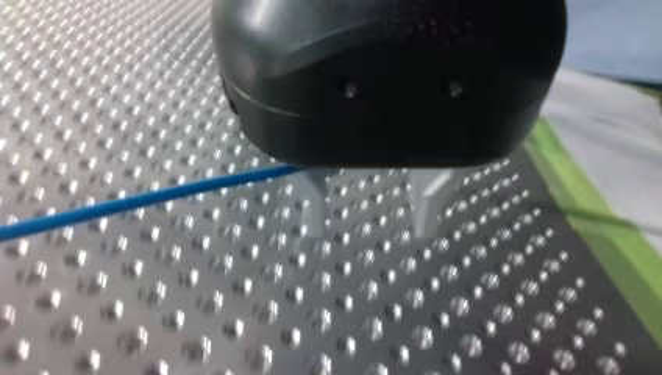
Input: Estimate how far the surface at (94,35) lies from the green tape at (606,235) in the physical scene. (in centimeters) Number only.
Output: 37.1
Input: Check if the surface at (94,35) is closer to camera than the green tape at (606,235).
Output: no
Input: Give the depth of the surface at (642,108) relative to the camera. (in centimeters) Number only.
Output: 63.1
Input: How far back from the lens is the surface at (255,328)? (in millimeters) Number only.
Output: 165
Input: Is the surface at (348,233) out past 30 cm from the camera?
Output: no
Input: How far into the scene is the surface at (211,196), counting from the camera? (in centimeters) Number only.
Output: 22.1
